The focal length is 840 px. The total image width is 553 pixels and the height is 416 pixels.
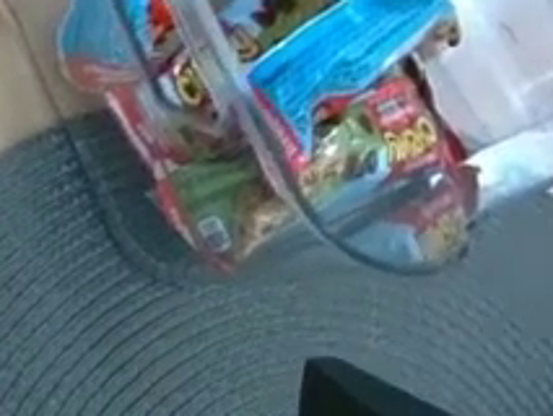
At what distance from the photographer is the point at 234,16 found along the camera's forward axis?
0.287 meters

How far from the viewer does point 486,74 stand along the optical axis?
0.368m

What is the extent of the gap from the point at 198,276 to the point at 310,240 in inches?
1.80

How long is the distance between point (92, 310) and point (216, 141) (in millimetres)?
64

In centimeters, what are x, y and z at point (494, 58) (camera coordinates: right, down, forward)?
(8.3, -5.9, 37.2)

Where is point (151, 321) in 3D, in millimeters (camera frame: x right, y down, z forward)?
(-39, 36, 267)

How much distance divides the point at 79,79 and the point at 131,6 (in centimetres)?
2.6

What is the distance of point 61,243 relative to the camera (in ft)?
0.837

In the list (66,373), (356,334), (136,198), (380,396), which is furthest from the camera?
(356,334)

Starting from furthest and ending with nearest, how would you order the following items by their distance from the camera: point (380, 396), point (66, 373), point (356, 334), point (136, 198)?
point (356, 334) → point (136, 198) → point (66, 373) → point (380, 396)

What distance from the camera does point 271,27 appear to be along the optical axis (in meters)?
0.284

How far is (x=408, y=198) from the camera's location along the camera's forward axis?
319mm

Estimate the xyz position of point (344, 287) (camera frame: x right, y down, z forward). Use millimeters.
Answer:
(22, 28, 309)

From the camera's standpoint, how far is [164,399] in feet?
0.864

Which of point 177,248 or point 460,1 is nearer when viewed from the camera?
point 177,248

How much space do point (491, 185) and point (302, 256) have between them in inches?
3.60

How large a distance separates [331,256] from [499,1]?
0.140 meters

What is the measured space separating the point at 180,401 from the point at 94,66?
0.107 m

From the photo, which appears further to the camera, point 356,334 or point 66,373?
point 356,334

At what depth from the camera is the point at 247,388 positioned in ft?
0.919

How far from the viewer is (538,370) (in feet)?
1.143

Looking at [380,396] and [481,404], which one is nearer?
[380,396]

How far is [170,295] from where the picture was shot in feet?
0.891
